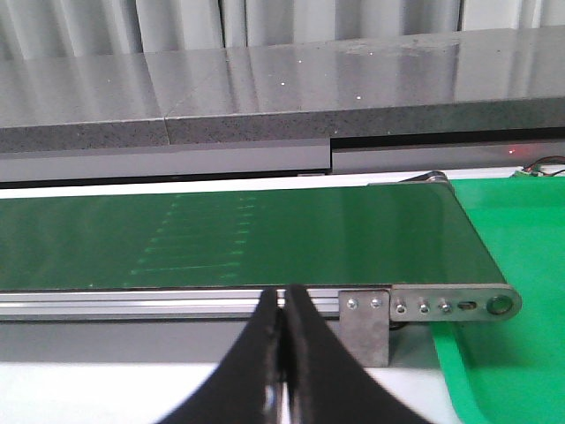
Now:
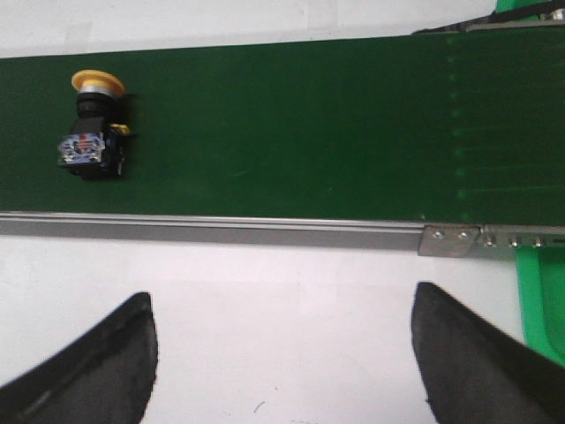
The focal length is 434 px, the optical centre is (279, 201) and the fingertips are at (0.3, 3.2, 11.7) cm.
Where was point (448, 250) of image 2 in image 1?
[370, 343]
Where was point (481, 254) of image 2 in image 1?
[406, 363]
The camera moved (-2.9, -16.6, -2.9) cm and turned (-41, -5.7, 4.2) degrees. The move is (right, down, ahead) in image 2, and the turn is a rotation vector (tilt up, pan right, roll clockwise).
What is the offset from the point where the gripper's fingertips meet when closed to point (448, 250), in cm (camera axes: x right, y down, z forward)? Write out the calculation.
Same point in image 1: (370, 343)
Lens distortion: small
Without the rotation = (370, 343) rotated by (41, 5.7, -4.2) degrees = (421, 8)
Parallax in y = 8 - 250 = -242 px
Pixels from centre = 8 - 201 = -193 px
Depth = (focal length * move down - pixels from centre * move ahead) / parallax = (434 * (-16.6) - (-193) * (-2.9)) / (-242) = (-7204.4 - 559.7) / (-242) = -7764.1 / (-242) = 32.1 cm
Right of the camera = (x - centre x) * depth / focal length = (448 - 279) * 32.1 / 434 = 12.5 cm
Down from the camera = (y - centre y) * depth / focal length = (250 - 201) * 32.1 / 434 = 3.6 cm
Offset = (right, down, depth) - fingertips = (12.5, 3.6, 32.1) - (0.3, 3.2, 11.7) = (12.2, 0.4, 20.4) cm
Would closing now pinch that exact spot? no
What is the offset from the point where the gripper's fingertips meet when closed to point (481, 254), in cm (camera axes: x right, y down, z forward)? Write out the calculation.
Same point in image 1: (406, 363)
Lens distortion: small
Without the rotation = (406, 363) rotated by (41, 5.7, -4.2) degrees = (457, 26)
Parallax in y = 26 - 254 = -228 px
Pixels from centre = 26 - 201 = -175 px
Depth = (focal length * move down - pixels from centre * move ahead) / parallax = (434 * (-16.6) - (-175) * (-2.9)) / (-228) = (-7204.4 - 507.5) / (-228) = -7711.9 / (-228) = 33.8 cm
Right of the camera = (x - centre x) * depth / focal length = (481 - 279) * 33.8 / 434 = 15.7 cm
Down from the camera = (y - centre y) * depth / focal length = (254 - 201) * 33.8 / 434 = 4.1 cm
Offset = (right, down, depth) - fingertips = (15.7, 4.1, 33.8) - (0.3, 3.2, 11.7) = (15.4, 0.9, 22.1) cm
Would closing now pinch that exact spot? no
